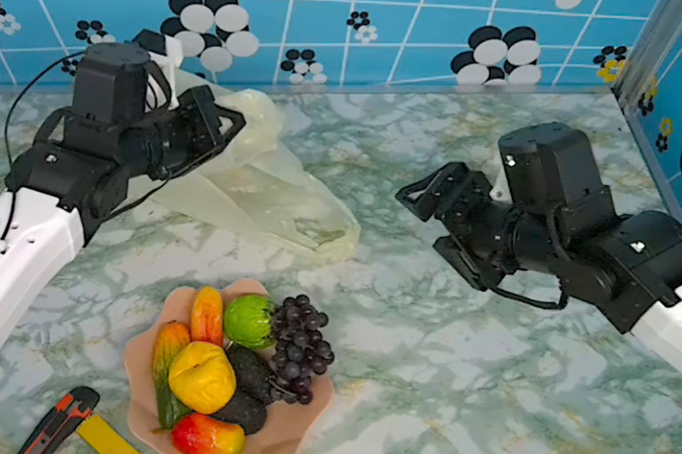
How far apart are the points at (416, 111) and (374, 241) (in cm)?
27.4
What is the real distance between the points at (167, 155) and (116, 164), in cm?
7.6
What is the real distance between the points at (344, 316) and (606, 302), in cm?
47.7
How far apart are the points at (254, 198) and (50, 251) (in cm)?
58.0
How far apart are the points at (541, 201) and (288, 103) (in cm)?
67.9
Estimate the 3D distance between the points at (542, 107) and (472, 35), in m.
0.17
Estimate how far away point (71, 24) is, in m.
1.18
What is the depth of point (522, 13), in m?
1.14
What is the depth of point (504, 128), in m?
1.17
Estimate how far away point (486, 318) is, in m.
0.96
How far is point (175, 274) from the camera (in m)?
1.00
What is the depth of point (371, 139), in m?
1.17
